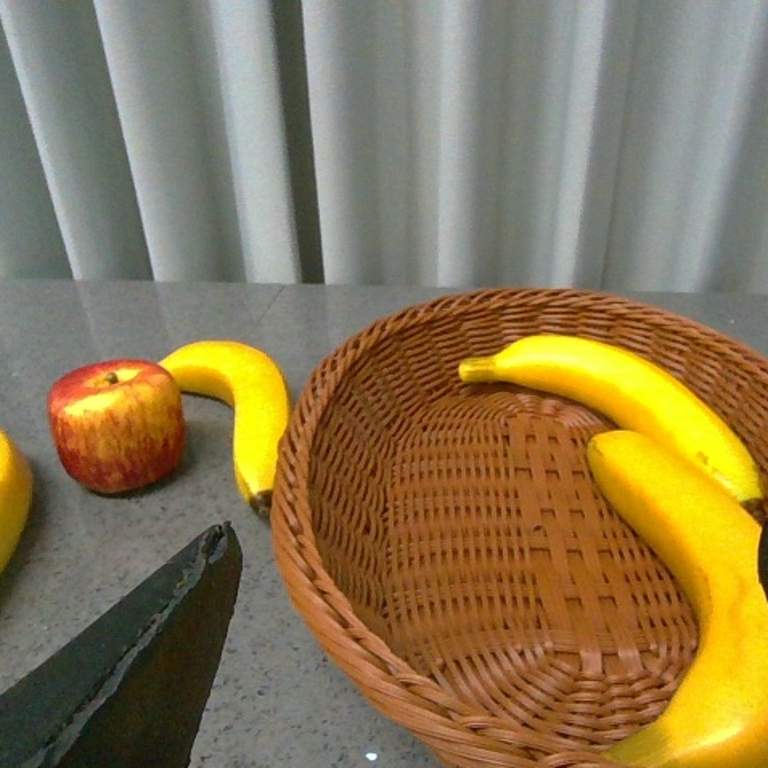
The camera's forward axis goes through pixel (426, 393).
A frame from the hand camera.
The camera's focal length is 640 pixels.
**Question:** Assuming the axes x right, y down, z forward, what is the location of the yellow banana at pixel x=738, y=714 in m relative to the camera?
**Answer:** [0.092, 0.095, 0.187]

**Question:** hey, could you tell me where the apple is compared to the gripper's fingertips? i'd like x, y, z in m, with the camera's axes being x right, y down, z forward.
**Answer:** [-0.171, -0.014, 0.229]

